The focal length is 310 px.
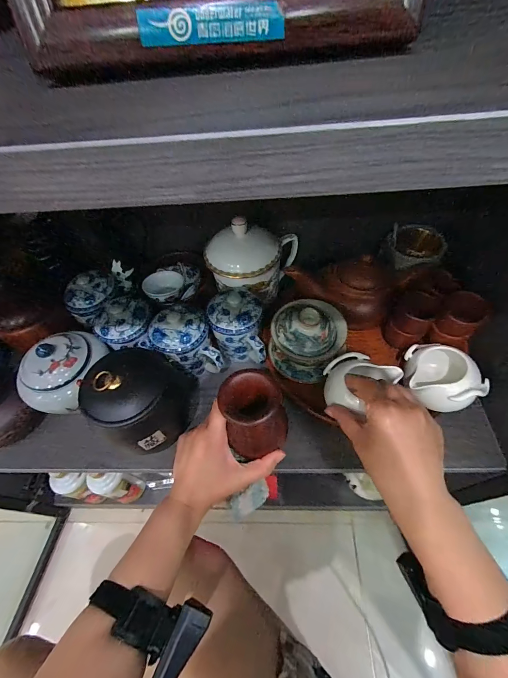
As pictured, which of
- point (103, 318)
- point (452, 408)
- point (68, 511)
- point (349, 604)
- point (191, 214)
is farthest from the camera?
point (68, 511)

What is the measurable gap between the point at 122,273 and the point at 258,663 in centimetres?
55.5

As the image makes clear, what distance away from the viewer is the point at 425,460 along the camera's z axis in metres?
0.277

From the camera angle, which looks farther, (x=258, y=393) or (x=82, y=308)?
(x=82, y=308)

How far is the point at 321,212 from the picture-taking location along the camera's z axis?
19.36 inches

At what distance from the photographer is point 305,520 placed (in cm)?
77.2

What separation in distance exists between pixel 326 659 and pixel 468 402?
647 millimetres

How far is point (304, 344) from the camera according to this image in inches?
15.74

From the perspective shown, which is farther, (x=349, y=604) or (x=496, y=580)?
(x=349, y=604)

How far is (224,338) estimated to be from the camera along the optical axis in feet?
1.421

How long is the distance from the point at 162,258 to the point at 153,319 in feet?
0.517

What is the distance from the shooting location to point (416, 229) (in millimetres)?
467

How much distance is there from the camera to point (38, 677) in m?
0.245

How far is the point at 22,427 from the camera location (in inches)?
16.52

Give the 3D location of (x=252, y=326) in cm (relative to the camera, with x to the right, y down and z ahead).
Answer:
(-0.2, -1.7, 41.7)

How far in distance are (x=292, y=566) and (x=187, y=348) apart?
624mm

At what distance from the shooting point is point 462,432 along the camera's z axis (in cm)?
41.4

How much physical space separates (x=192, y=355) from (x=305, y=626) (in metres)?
0.662

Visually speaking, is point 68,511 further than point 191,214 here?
Yes

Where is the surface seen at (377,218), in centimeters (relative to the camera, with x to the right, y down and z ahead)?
(19.4, -18.8, 48.2)

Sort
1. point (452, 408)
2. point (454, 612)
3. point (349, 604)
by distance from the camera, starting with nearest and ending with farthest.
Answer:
point (454, 612)
point (452, 408)
point (349, 604)

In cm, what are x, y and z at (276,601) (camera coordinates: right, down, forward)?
(4.8, 57.6, 67.5)

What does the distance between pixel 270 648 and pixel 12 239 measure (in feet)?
2.011
